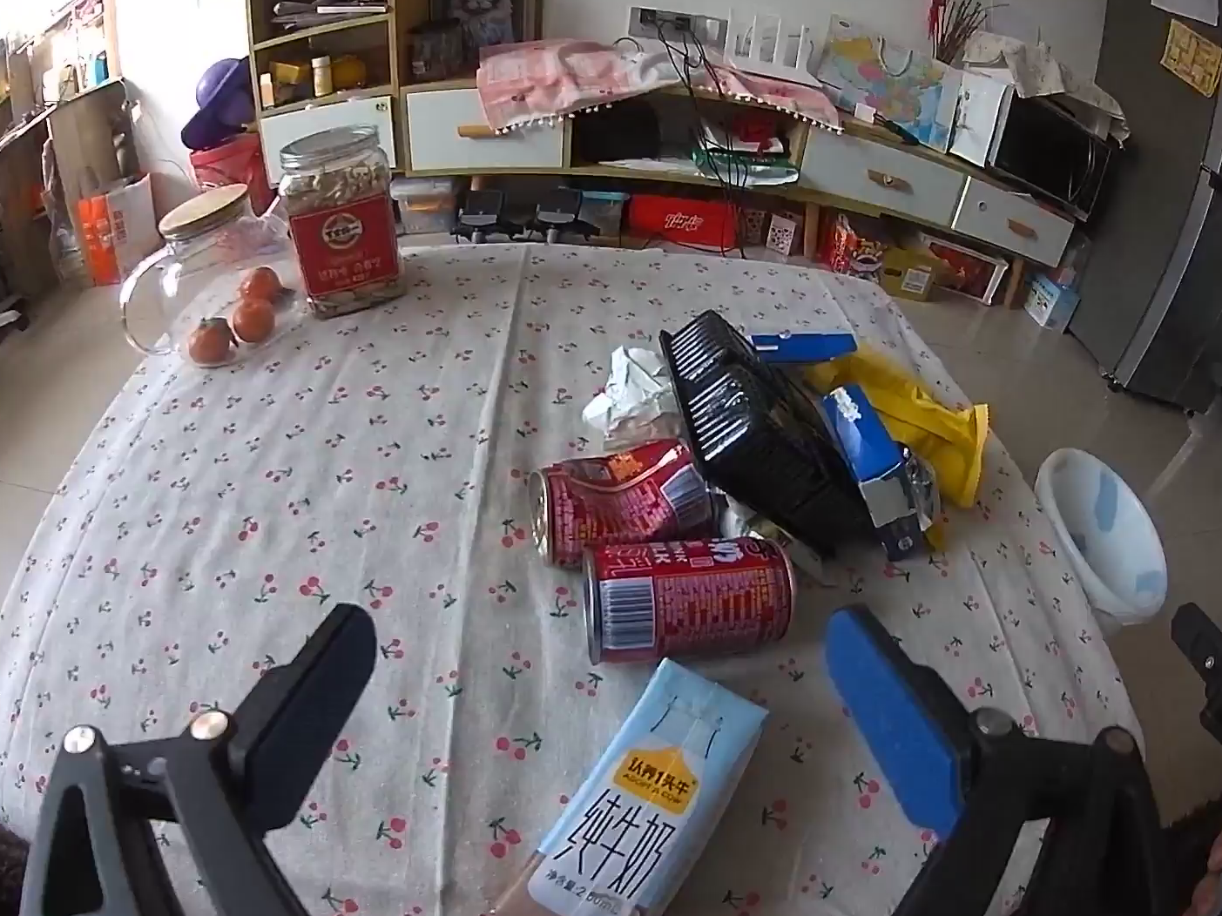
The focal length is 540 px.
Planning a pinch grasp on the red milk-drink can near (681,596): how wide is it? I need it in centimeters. about 4.7 centimeters
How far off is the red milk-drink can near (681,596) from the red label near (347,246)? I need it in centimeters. about 36.2 centimeters
